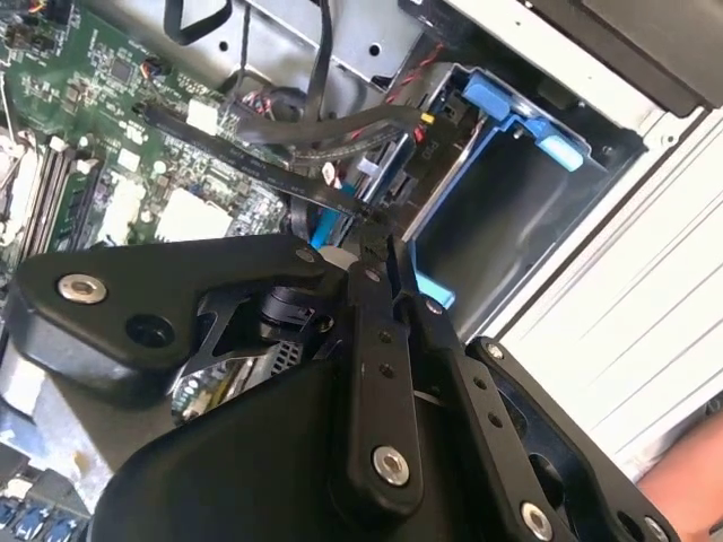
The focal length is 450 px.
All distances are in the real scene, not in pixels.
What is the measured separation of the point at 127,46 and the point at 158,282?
0.270 metres

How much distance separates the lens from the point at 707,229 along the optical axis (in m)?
0.323

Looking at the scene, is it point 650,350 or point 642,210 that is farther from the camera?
point 650,350

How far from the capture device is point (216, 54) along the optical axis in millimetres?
287

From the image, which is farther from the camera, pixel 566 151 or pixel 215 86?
pixel 215 86

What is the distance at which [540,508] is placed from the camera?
0.223 feet

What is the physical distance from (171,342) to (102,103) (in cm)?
29.2

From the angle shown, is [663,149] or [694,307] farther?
[694,307]

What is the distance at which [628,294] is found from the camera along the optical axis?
0.350m

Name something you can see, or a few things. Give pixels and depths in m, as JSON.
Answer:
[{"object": "cage", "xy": [508, 203], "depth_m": 0.228}]

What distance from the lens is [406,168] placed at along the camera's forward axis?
161 millimetres

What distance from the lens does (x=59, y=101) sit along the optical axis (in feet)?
0.967

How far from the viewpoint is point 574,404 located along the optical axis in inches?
15.74

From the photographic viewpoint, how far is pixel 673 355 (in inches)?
14.60

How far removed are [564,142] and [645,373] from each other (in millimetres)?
320

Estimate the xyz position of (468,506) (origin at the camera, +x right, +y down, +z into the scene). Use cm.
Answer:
(1.7, 3.8, 7.1)

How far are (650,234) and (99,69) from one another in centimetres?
39.9

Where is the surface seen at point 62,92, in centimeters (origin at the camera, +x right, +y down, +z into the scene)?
(-19.7, -11.8, 29.2)
